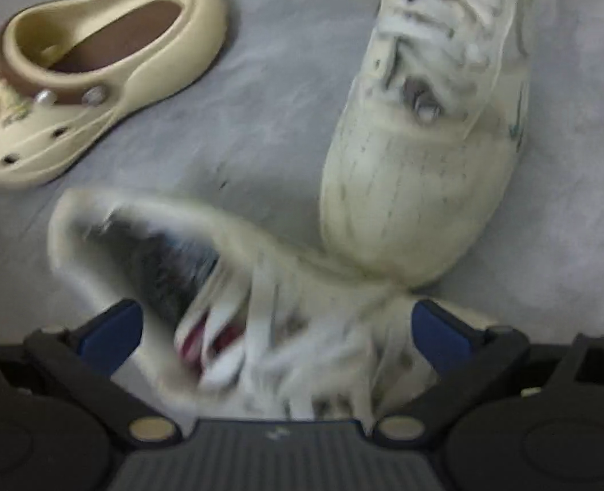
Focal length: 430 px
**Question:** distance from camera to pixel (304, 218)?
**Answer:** 24.8 centimeters

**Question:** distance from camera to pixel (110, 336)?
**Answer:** 10.9 centimeters

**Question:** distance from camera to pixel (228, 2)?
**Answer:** 27.8 centimeters

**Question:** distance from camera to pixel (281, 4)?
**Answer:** 26.7 centimeters

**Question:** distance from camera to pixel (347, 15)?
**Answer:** 25.4 centimeters

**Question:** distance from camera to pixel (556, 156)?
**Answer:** 21.6 centimeters

